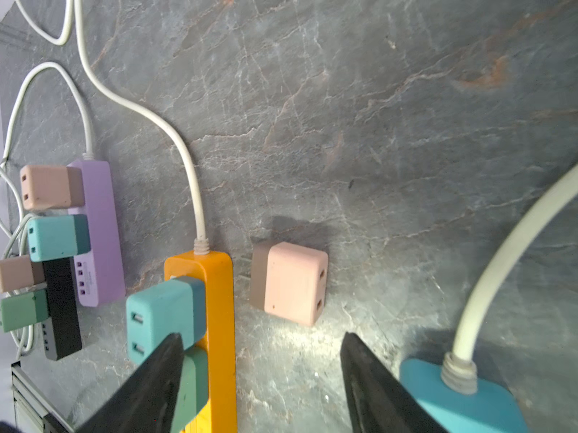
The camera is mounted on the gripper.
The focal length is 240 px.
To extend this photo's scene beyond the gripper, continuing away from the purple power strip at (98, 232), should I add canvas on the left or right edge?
right

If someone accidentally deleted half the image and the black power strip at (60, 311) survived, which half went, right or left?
right

